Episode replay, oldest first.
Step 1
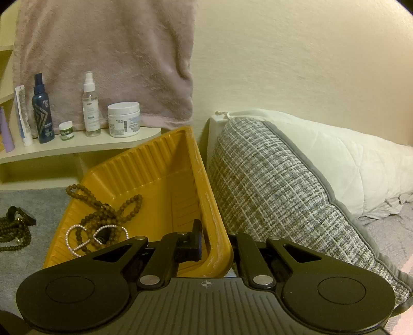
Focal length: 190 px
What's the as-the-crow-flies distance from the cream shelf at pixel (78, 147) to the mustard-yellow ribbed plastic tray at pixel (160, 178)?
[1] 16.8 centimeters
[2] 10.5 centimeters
[1]
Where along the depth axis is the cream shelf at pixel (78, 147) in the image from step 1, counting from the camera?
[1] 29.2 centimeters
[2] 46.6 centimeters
[1]
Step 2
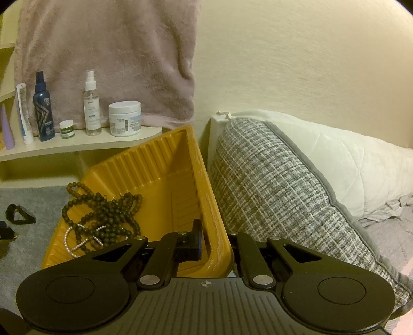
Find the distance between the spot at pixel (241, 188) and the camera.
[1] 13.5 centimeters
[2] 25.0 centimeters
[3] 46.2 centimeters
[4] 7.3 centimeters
[2]
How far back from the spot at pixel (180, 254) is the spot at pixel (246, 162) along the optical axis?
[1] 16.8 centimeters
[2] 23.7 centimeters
[1]
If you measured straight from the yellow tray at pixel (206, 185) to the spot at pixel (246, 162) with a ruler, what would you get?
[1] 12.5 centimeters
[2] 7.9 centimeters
[1]
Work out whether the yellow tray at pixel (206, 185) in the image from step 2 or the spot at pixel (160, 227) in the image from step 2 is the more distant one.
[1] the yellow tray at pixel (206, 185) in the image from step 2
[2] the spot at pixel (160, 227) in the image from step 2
[2]
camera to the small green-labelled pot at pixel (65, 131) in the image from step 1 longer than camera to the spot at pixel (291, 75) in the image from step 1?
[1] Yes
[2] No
[2]
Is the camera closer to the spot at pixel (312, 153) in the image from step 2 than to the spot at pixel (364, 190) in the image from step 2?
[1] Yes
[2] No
[1]
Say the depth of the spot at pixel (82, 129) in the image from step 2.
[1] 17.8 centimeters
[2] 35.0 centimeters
[2]
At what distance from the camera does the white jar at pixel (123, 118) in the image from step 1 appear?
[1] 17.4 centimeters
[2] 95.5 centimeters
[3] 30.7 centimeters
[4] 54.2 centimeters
[3]
